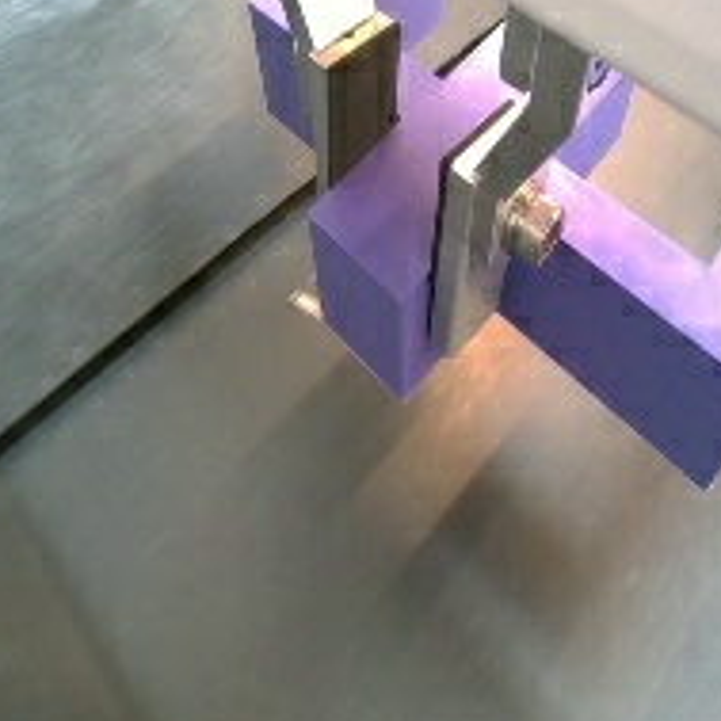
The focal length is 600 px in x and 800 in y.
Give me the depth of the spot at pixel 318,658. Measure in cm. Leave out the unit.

17.9

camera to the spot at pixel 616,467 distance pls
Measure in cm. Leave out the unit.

20.7

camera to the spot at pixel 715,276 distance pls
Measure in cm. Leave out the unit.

13.1

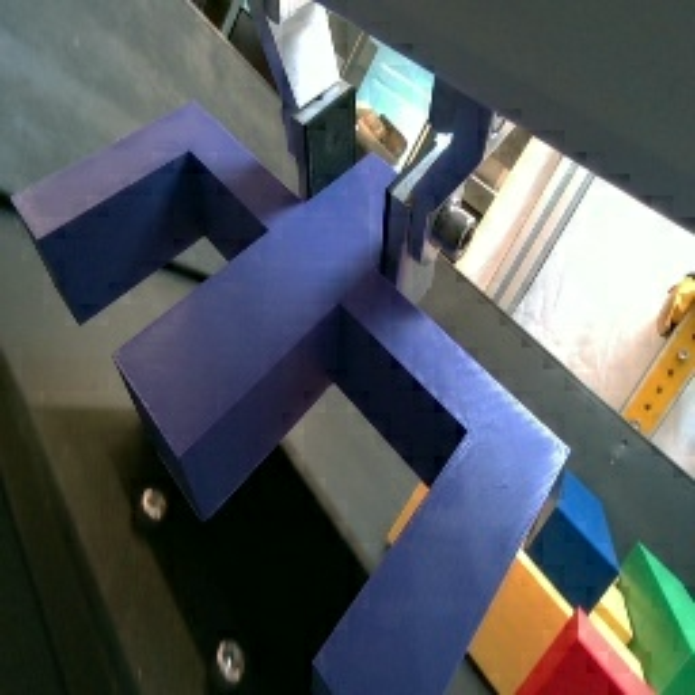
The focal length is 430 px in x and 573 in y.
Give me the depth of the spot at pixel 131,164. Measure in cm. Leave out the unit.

19.5

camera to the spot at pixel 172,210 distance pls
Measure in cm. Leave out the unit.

21.0

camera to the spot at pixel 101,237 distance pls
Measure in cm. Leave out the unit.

19.0

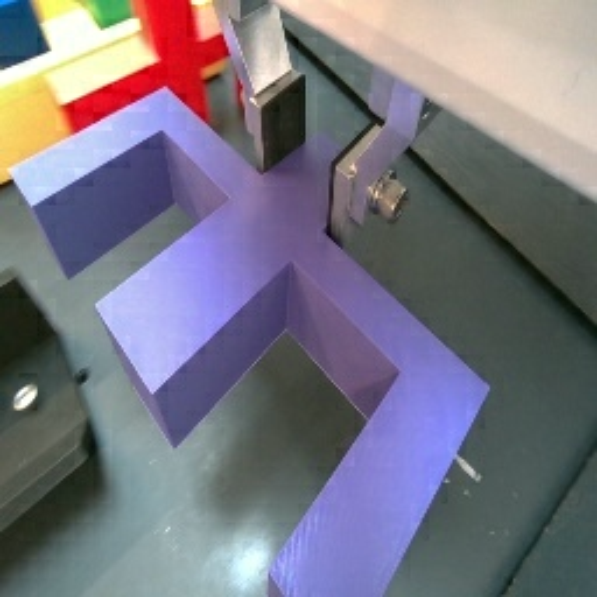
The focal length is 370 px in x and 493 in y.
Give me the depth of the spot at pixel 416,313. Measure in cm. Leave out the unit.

24.0

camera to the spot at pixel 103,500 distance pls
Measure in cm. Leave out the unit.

18.5

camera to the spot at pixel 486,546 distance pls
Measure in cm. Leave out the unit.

18.3

